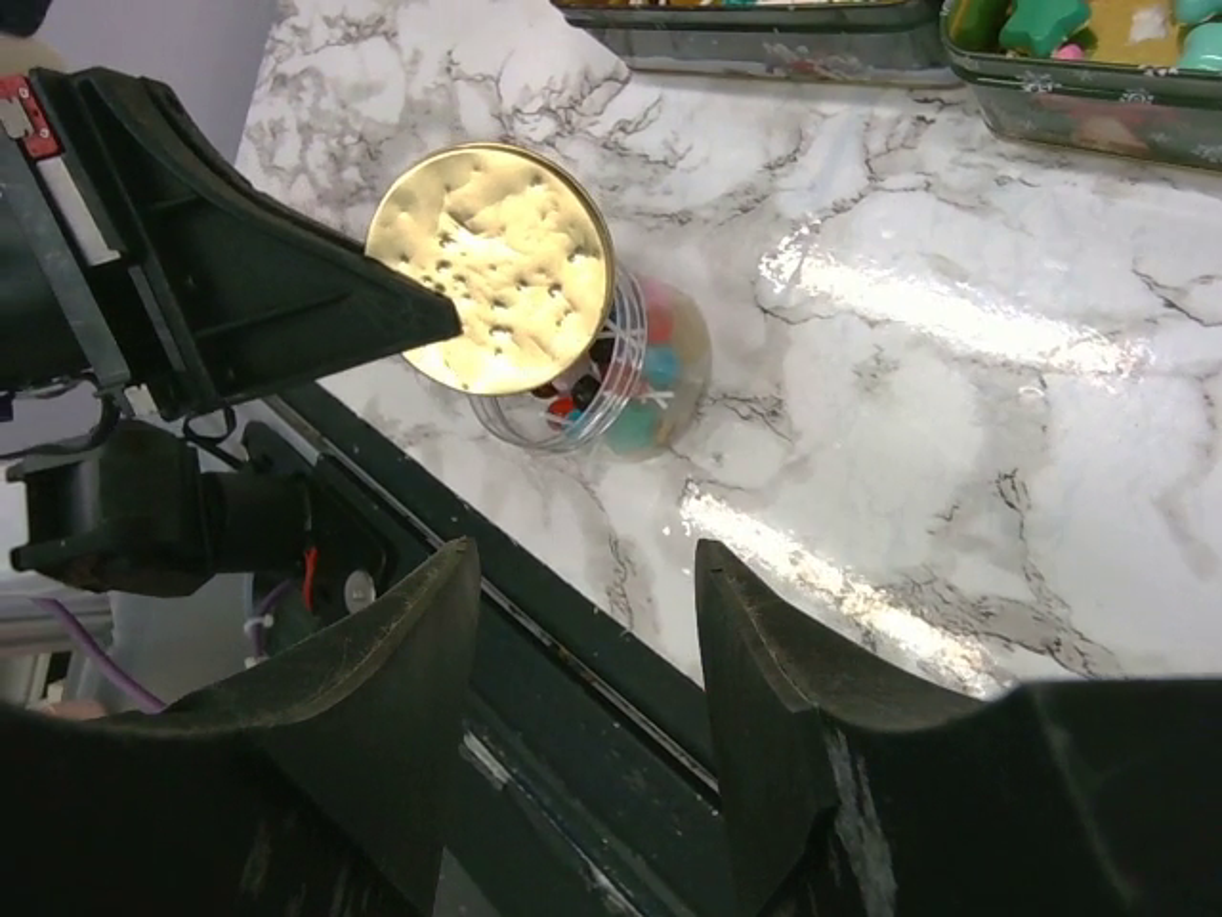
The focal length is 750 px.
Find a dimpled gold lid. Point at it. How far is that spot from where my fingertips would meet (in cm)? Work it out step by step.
Where the fingertips would meet: at (585, 562), depth: about 14.9 cm
Dimpled gold lid: at (485, 224), depth: about 24.2 cm
Ahead = object depth - fingertip depth = 24.2 - 14.9 = 9.3 cm
Right of the fingertips: about -3.6 cm
Down from the fingertips: about -9.7 cm
Distance = sqrt(ahead^2 + right^2 + down^2) = sqrt(9.3^2 + (-3.6)^2 + (-9.7)^2) = 13.9 cm
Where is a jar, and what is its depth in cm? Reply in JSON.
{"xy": [575, 354], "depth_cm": 25.1}
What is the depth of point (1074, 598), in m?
0.23
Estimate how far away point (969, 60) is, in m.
0.20
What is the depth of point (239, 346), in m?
0.24
